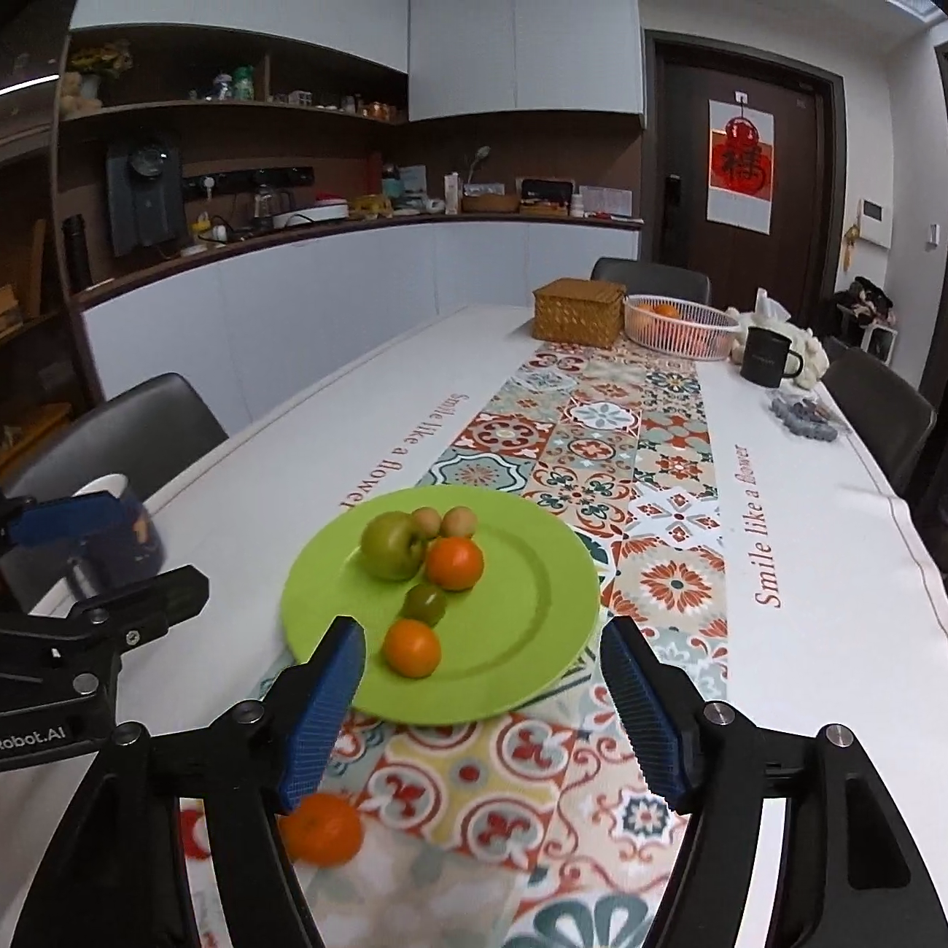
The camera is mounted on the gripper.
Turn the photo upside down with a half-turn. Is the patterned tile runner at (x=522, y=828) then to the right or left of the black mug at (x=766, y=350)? Right.
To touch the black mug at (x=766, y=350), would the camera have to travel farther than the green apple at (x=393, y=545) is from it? Yes.
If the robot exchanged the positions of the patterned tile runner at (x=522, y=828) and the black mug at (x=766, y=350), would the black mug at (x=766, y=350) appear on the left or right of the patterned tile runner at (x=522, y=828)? Left.
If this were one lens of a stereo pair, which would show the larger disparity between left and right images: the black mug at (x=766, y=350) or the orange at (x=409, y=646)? The orange.
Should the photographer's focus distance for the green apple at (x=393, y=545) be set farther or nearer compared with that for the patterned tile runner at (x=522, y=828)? Farther.
